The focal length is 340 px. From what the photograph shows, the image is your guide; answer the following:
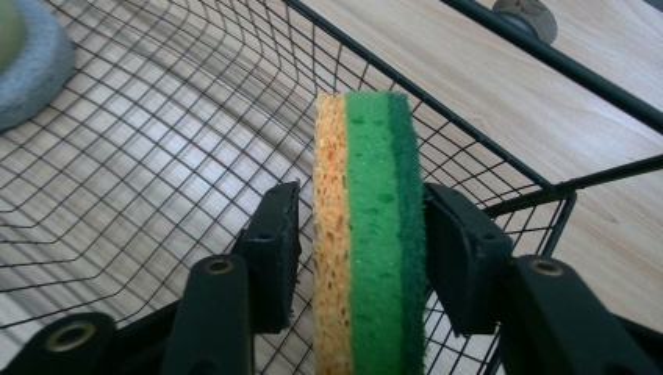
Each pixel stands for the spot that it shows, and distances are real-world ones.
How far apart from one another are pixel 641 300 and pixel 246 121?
24.7cm

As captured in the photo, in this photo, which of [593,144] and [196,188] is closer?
[196,188]

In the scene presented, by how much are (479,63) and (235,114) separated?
0.531ft

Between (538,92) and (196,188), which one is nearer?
(196,188)

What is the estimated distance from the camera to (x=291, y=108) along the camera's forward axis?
0.647ft

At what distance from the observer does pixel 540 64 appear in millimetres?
232

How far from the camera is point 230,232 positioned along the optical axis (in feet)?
0.57

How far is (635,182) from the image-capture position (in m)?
0.21

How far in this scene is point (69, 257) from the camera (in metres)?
0.16

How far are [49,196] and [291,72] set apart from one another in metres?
0.14

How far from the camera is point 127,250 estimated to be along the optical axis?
166 mm

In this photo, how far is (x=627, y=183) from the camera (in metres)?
0.21

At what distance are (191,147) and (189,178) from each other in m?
0.02

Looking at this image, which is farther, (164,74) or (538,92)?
(538,92)

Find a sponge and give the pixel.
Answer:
(368, 174)

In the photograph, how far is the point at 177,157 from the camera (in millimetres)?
182

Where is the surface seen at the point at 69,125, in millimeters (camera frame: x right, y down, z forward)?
(-140, -33, 180)

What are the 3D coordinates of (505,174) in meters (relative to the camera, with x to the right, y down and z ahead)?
(0.106, -0.008, 0.206)
